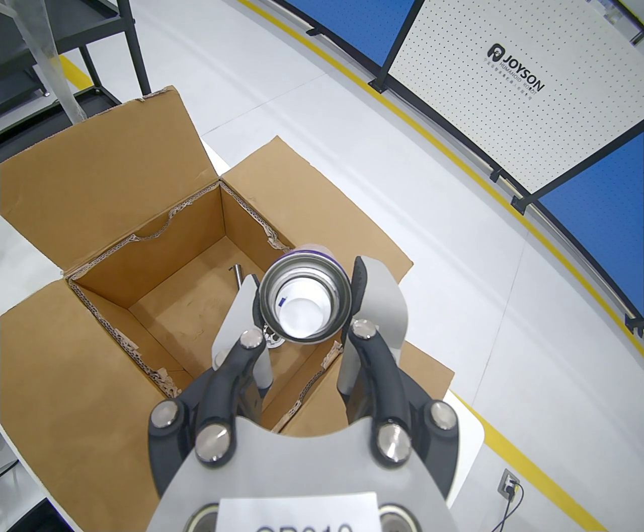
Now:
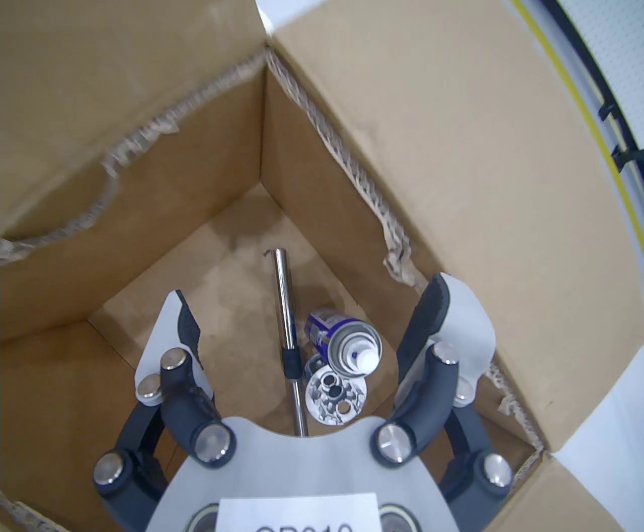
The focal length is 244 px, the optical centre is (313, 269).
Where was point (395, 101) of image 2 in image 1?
[261, 189]
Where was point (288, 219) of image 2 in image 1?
[241, 251]
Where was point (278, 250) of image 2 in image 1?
[236, 265]
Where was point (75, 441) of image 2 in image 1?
[134, 333]
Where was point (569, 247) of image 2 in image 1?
[337, 225]
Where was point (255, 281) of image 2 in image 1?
[224, 284]
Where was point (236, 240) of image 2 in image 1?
[213, 263]
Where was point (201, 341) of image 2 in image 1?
[193, 319]
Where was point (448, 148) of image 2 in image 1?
[281, 200]
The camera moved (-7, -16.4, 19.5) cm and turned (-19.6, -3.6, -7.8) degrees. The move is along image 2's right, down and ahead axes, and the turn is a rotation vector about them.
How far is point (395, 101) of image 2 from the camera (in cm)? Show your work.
In image 1: (261, 189)
Lens distortion: too large to triangulate
Estimated depth ≈ 10.8 cm
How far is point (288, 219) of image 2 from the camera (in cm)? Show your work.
In image 1: (241, 251)
Lens distortion: small
Corrected for the turn = (241, 251) rotated by (19.6, 3.6, 7.8) degrees = (261, 153)
Parallax in y = 153 − 219 = -66 px
Pixels from centre = 153 − 269 = -116 px
Depth = (focal length × move down − pixels from centre × move ahead) ÷ parallax = (244 × (-16.4) − (-116) × 19.5) ÷ (-66) = (-4001.6 − (-2262)) ÷ (-66) = -1739.6 ÷ (-66) = 26.4 cm
